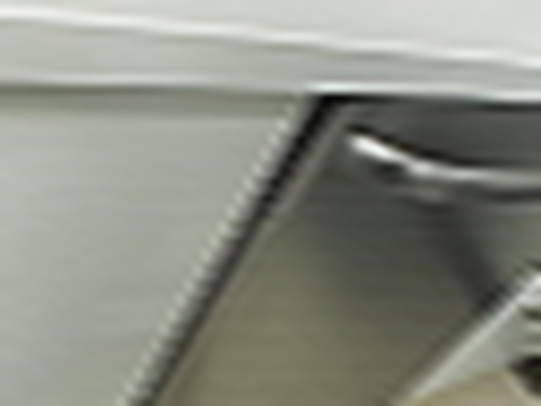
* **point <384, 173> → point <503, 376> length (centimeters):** 126.2
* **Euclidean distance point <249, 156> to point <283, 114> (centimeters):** 4.3
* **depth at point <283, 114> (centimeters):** 55.6
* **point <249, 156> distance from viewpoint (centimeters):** 57.7
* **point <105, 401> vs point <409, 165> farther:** point <105, 401>
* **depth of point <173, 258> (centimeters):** 64.1
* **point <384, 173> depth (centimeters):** 61.0
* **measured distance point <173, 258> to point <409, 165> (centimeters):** 20.8
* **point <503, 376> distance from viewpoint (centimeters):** 171.1
